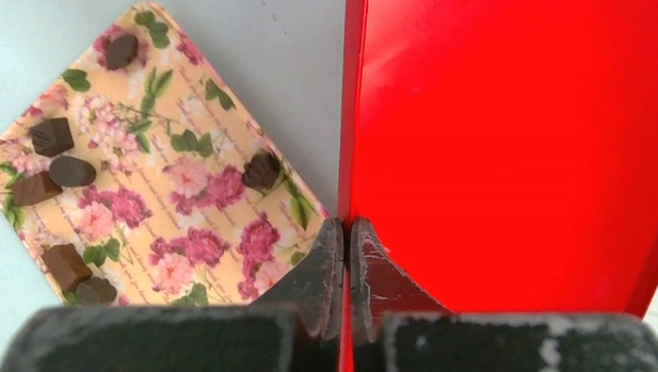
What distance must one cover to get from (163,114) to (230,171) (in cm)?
7.4

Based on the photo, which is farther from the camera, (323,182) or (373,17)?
(323,182)

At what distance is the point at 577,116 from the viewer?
17.4cm

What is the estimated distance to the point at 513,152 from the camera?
0.572 feet

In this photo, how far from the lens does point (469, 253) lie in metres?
0.191

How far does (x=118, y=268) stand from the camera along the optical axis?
38.2 cm

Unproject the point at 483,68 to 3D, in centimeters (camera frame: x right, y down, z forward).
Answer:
(5.5, -4.1, 15.7)

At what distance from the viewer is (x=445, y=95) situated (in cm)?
15.9

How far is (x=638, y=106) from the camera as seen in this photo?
17.7 centimetres

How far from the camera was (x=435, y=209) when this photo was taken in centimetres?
17.8

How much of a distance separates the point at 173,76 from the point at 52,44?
0.394ft

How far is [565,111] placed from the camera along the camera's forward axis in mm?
171

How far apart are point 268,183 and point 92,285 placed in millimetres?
167

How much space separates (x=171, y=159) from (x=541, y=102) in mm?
287

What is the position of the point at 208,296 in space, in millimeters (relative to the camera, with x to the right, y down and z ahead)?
(-92, 85, 362)

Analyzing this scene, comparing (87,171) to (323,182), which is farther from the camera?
(87,171)

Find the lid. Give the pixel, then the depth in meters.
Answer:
[540, 97], 0.166 meters

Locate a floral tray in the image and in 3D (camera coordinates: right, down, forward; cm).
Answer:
[178,203], at (-11.7, 1.3, 36.7)

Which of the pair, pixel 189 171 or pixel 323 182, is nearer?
pixel 323 182
